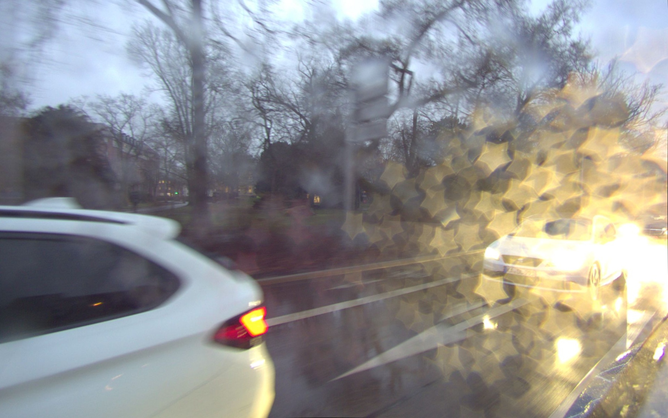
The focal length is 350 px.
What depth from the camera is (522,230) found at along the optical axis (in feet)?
21.6

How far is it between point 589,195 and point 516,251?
27867 mm

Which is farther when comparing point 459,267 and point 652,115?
point 652,115

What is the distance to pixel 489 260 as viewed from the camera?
659cm

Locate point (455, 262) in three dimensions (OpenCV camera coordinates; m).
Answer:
(4.59, 2.00, 12.64)

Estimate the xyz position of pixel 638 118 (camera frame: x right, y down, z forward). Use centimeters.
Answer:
(2626, -710, 2938)

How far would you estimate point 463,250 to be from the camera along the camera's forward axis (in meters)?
11.4

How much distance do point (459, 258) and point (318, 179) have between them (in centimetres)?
2989

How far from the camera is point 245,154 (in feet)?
32.5

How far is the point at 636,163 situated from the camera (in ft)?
118

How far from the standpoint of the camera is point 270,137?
134 ft

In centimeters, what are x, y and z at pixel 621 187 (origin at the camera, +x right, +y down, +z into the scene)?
(2875, -168, 3399)

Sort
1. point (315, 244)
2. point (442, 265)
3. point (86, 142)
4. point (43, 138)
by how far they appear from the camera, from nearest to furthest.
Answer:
point (315, 244)
point (442, 265)
point (43, 138)
point (86, 142)

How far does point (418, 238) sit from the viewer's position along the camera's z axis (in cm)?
1249

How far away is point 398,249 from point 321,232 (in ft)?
7.57

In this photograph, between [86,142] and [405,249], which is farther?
[86,142]

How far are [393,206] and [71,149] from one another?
3483 centimetres

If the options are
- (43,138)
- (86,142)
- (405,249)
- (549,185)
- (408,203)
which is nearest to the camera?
(405,249)

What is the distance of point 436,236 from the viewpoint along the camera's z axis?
1230 cm

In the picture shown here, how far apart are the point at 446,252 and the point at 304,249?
453 centimetres

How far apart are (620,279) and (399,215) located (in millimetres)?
7452

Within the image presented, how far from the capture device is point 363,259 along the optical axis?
29.4 feet

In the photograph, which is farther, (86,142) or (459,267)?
(86,142)
